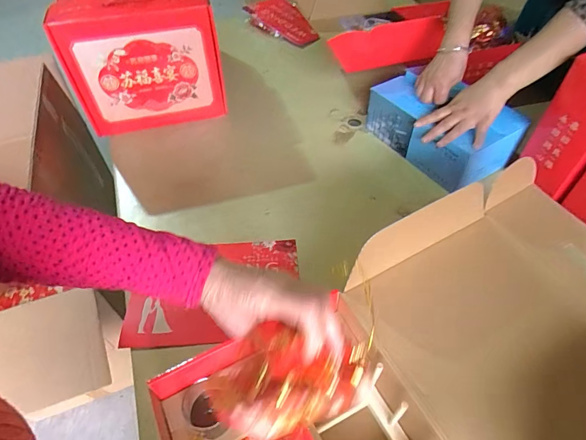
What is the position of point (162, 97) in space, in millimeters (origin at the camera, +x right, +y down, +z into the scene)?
(-315, -297, 896)

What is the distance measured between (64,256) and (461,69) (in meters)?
0.768

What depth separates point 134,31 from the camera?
2.574ft

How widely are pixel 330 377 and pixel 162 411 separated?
28.5cm

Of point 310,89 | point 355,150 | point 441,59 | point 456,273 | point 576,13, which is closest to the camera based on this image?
point 456,273

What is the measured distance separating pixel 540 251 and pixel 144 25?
85.0cm

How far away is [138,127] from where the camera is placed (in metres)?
0.924

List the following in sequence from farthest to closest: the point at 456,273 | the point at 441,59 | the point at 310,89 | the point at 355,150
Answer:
the point at 310,89, the point at 355,150, the point at 441,59, the point at 456,273

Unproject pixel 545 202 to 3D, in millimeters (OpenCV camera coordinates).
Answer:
(402, -28, 587)

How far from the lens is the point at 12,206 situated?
32.3 centimetres

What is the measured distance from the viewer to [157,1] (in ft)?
2.597

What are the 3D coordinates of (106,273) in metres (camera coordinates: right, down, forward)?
(-0.172, 0.049, 0.341)

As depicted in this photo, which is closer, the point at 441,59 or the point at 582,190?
the point at 582,190

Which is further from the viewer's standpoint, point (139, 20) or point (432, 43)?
point (432, 43)

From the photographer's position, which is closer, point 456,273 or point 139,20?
point 456,273

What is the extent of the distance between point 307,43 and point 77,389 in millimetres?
1155

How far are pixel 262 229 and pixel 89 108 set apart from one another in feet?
1.708

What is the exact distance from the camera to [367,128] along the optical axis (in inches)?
36.47

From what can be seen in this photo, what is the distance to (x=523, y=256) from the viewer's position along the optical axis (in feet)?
1.766

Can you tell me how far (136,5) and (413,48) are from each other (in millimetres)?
647

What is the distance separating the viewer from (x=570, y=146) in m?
0.676

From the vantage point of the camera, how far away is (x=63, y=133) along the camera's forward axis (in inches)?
38.65

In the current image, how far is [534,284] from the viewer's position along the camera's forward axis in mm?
513
